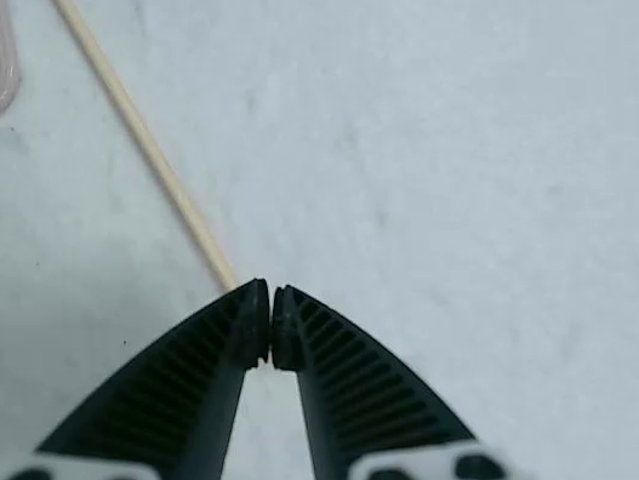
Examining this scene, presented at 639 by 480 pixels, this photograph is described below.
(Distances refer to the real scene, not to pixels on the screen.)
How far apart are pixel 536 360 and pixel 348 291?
6.9cm

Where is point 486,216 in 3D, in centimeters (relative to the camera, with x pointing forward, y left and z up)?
(20.9, -6.2, 0.9)

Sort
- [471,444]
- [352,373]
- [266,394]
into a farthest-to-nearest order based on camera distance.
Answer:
[266,394] → [352,373] → [471,444]

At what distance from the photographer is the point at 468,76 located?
0.720 feet

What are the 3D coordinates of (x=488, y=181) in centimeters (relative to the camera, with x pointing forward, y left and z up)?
(21.1, -6.3, 2.2)

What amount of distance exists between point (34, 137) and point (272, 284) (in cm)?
10.7

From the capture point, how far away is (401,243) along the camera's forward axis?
0.205m

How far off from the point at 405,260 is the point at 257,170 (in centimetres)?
6.4

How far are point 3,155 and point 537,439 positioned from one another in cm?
21.8

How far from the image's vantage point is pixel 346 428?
9.0 cm

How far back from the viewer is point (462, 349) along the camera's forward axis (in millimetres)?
199

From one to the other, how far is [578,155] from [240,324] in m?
0.160

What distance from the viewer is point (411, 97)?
0.216 metres

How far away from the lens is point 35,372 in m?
0.188

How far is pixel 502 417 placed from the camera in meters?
0.195

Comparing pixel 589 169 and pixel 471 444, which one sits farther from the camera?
pixel 589 169

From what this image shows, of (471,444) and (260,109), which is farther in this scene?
(260,109)

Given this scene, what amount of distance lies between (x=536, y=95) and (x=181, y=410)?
0.188m

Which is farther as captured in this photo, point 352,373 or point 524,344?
point 524,344

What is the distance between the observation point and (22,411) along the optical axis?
0.186 metres

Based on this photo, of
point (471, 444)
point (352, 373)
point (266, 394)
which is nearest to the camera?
point (471, 444)

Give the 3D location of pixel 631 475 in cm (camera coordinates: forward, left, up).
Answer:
(19.4, -10.5, -7.9)

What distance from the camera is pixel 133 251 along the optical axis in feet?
0.650
